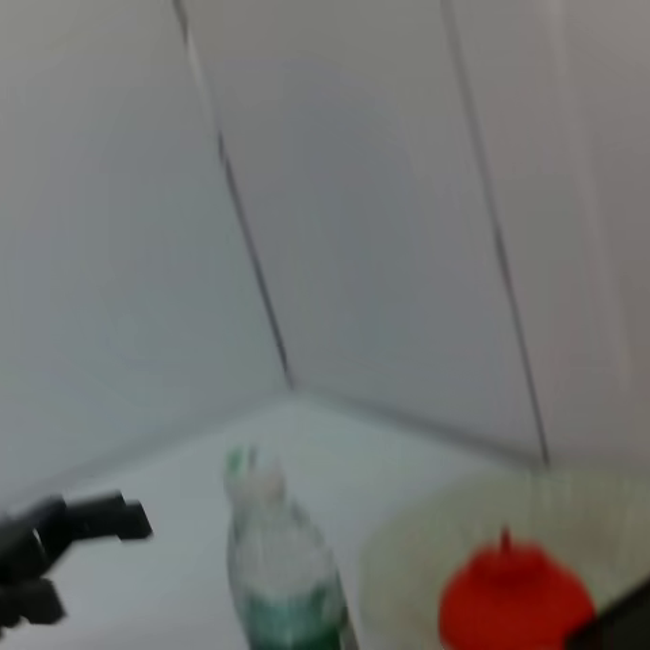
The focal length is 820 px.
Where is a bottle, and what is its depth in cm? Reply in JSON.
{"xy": [285, 584], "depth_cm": 43.5}
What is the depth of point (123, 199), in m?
0.95
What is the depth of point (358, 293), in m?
0.86
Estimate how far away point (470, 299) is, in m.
0.72
